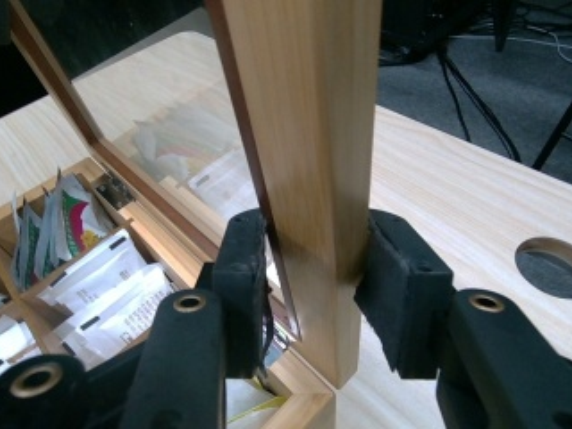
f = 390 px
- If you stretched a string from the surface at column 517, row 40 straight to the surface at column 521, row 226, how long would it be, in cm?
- 177.7 cm
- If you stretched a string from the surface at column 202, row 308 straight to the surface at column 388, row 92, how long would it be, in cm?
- 158.0 cm
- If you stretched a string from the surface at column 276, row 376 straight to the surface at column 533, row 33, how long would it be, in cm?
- 207.6 cm
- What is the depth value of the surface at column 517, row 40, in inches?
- 65.9 in
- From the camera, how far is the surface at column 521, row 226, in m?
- 0.293 m
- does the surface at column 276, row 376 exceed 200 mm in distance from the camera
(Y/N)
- N
